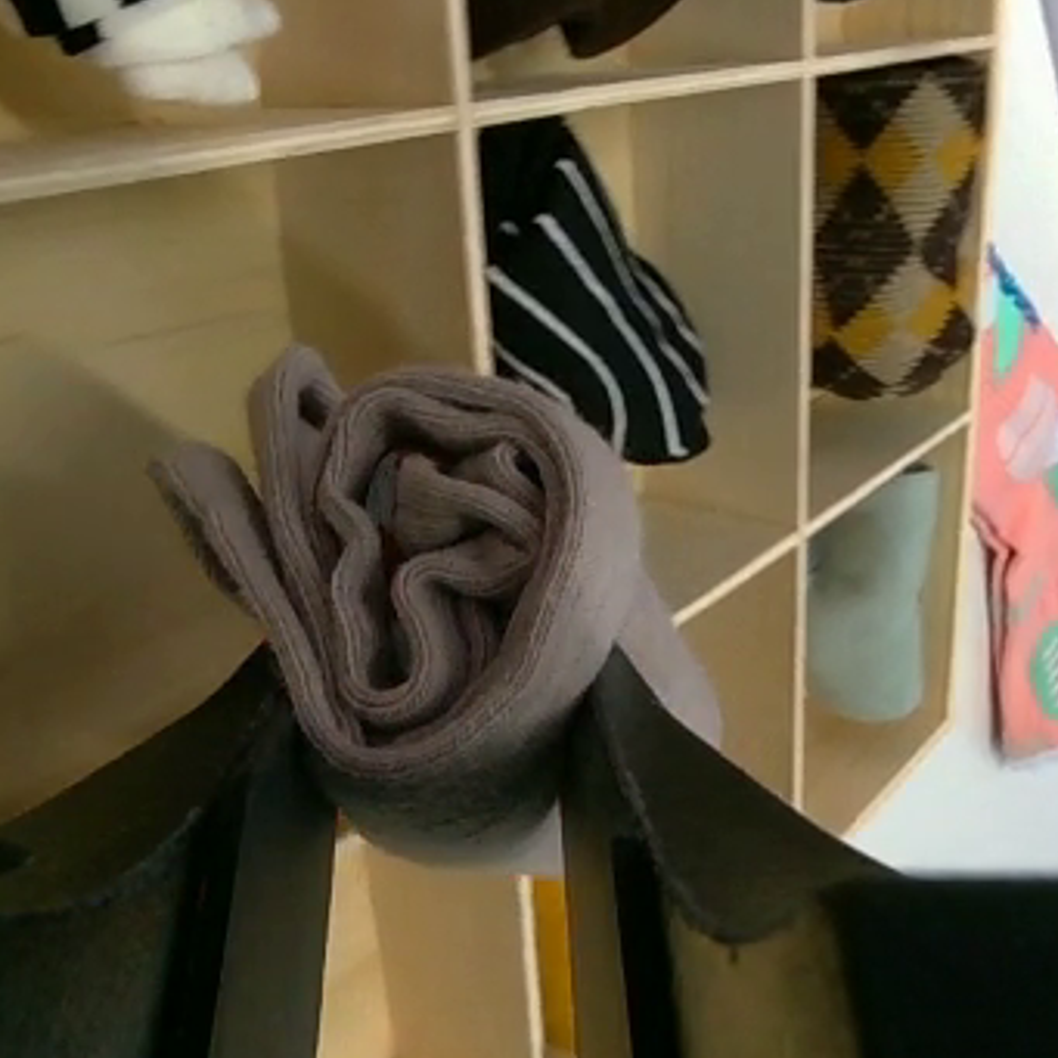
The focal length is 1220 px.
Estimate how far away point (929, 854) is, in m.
0.577
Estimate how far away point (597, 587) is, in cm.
11.9
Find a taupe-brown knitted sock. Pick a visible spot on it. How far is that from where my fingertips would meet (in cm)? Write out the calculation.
Where the fingertips would meet: pixel (455, 636), depth ≈ 14.9 cm
Taupe-brown knitted sock: pixel (435, 563), depth ≈ 11.9 cm
Ahead = object depth - fingertip depth = 11.9 - 14.9 = -3.0 cm
Right of the fingertips ≈ -0.1 cm
Down from the fingertips ≈ -1.1 cm
Straight-line distance = sqrt(ahead^2 + right^2 + down^2) = sqrt((-3.0)^2 + (-0.1)^2 + (-1.1)^2) = 3.2 cm
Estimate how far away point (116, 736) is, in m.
0.210
